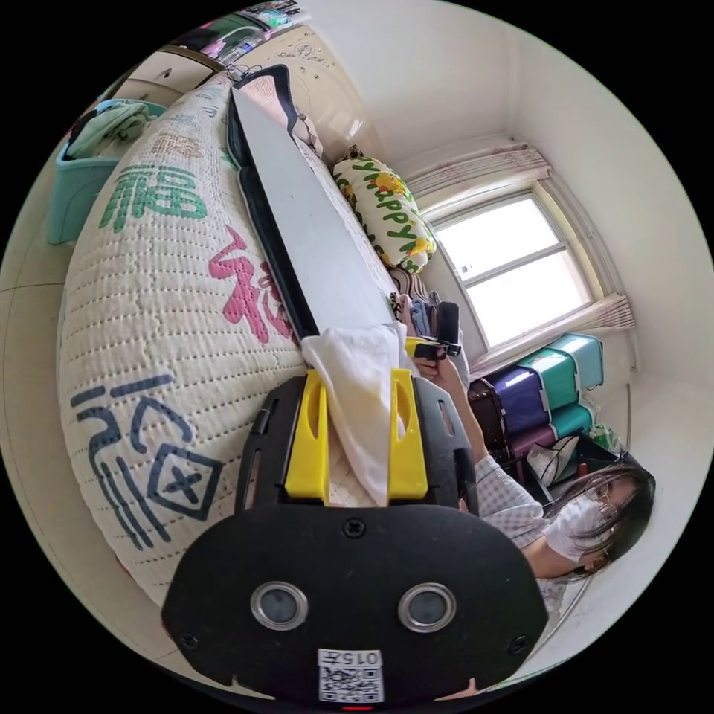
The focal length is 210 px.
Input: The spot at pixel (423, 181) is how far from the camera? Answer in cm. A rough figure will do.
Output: 155 centimeters.
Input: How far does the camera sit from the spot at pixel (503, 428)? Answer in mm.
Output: 1168 millimeters.
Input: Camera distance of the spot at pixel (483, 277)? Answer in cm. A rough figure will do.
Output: 179 centimeters.
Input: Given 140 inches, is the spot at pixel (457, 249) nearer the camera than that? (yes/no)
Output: Yes.
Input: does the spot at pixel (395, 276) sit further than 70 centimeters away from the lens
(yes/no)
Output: Yes.
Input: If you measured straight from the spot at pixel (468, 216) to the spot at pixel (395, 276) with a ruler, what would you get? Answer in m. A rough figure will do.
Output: 1.27 meters.
